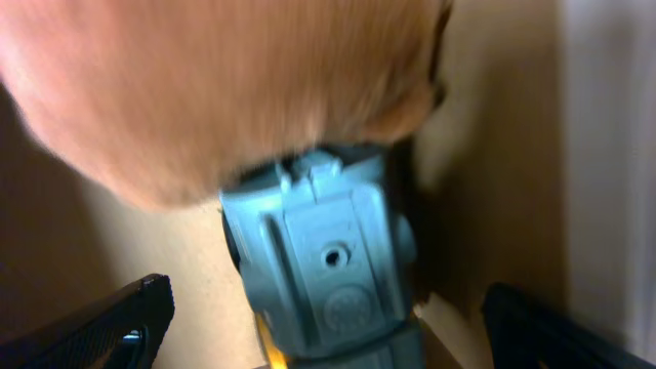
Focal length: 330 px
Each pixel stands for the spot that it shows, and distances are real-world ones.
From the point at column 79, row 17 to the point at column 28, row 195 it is 4.3 in.
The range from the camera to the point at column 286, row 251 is 3.0 in.
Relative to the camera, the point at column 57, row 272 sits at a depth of 5.3 in.
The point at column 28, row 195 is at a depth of 5.0 in.
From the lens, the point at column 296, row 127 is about 2.7 in away.
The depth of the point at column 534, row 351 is 3.0 in.
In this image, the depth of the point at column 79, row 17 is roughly 2.1 in.
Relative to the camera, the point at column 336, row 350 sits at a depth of 3.4 in.
